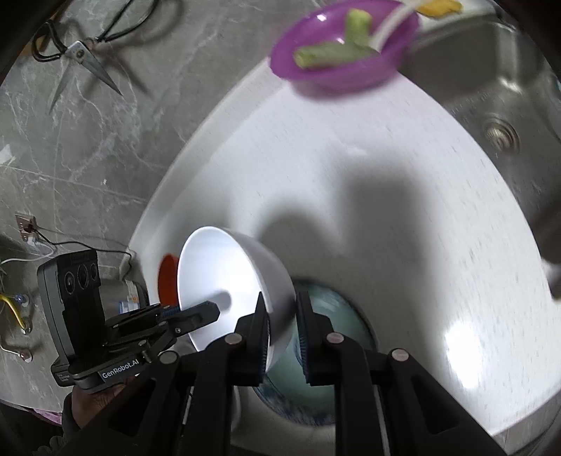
The teal bowl seen at (292, 386) is how far from the camera? -> 0.23 m
Is the spot at pixel (399, 339) nearer the camera than the spot at pixel (285, 193) is? -> Yes
Range to the spot at pixel (351, 285)? -> 0.21 m
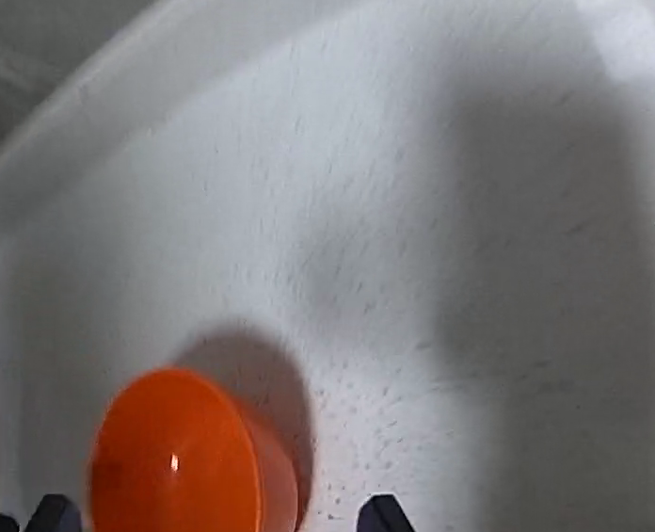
The spot at pixel (503, 489) is how far from the camera? -> 0.19 m
Is the spot at pixel (231, 387) nearer the camera than the spot at pixel (78, 373) is? -> Yes
Range to the spot at pixel (401, 185)? -> 0.24 m
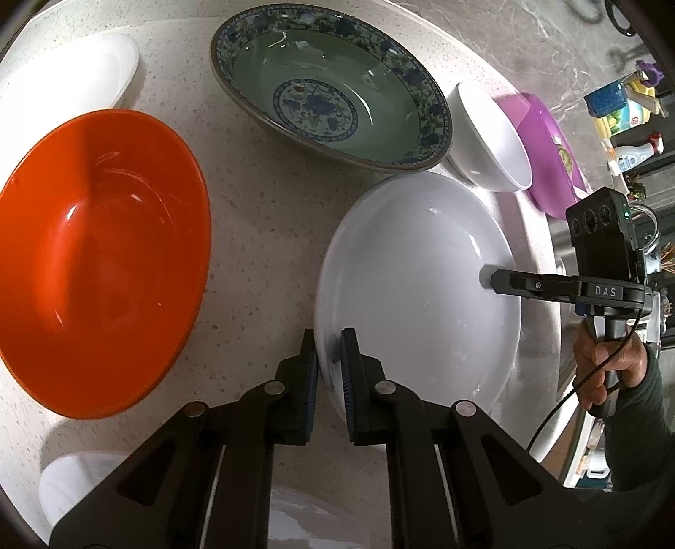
The speckled round table seen at (261, 202) is how far from the camera? -> 0.14 m
Is the spot at pixel (479, 337) nearer the camera than the spot at pixel (329, 486) is? -> No
Range to the large white plate seen at (417, 270)? -> 0.16 m
